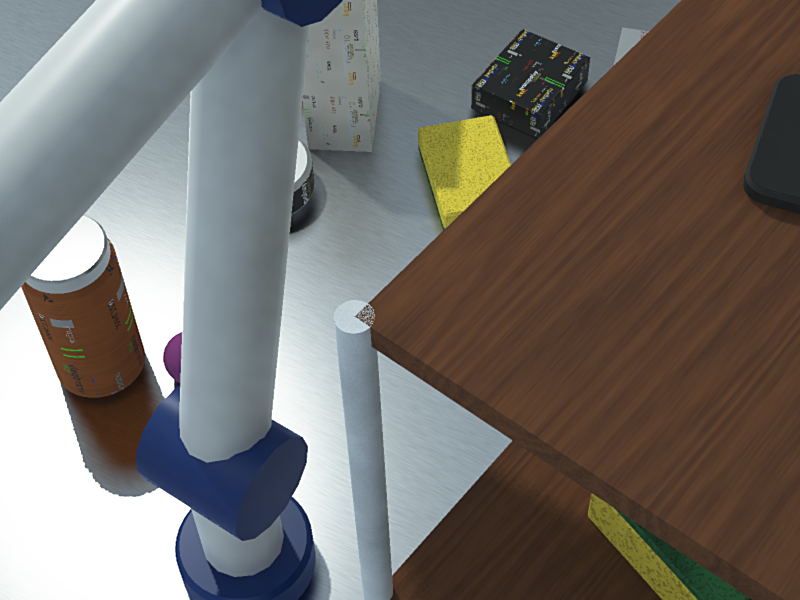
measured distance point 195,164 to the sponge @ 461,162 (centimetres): 50.7
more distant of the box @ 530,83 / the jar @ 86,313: box
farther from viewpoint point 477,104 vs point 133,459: point 477,104
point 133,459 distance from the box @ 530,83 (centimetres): 49.2
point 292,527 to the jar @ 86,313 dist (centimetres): 21.5
